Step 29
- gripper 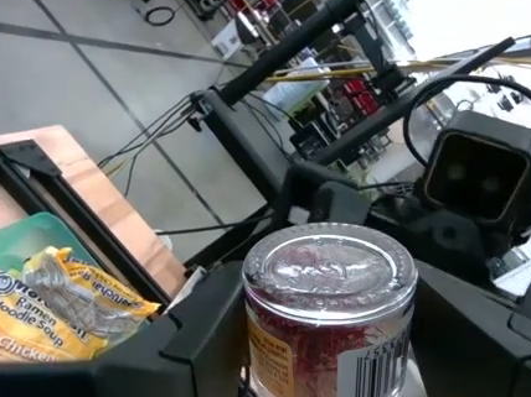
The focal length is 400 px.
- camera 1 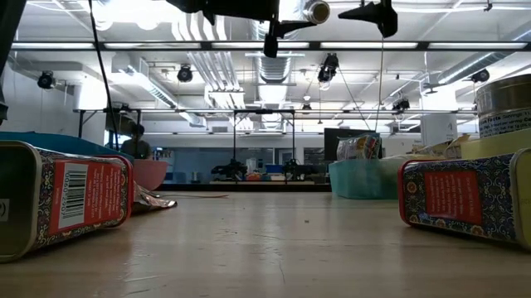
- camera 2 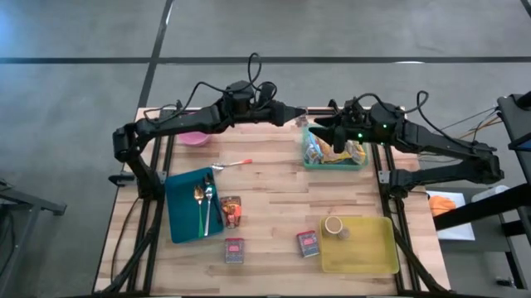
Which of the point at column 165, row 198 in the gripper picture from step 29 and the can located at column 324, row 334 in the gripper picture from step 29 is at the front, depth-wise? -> The can located at column 324, row 334 in the gripper picture from step 29
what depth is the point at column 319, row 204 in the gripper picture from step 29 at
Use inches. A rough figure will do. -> 8 inches
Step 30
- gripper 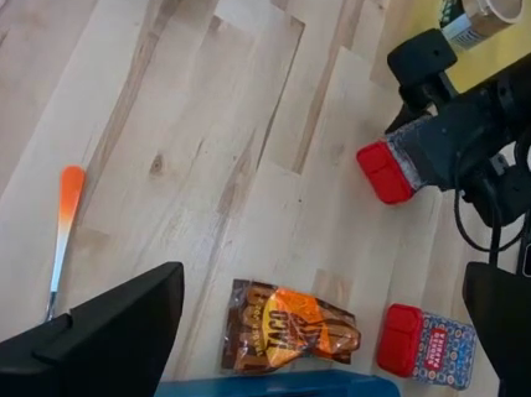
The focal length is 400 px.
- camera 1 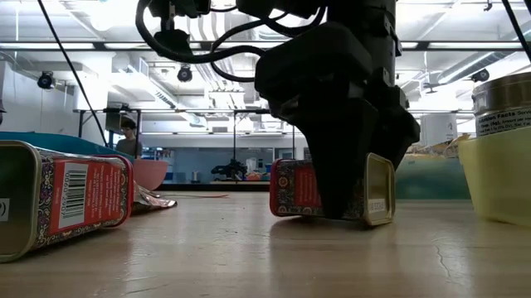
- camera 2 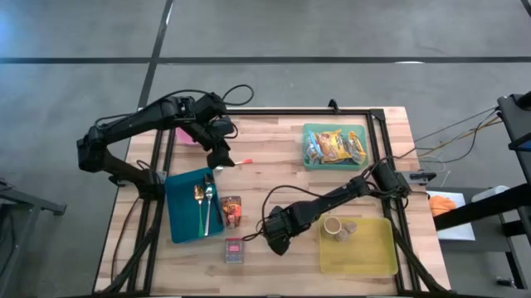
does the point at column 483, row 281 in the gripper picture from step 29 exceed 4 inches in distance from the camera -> Yes
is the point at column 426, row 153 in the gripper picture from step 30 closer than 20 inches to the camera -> Yes
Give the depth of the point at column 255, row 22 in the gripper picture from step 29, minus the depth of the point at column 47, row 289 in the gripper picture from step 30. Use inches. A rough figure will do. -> 179 inches
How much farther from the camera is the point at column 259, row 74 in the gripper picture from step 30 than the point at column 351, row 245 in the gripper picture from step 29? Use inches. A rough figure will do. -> 11 inches
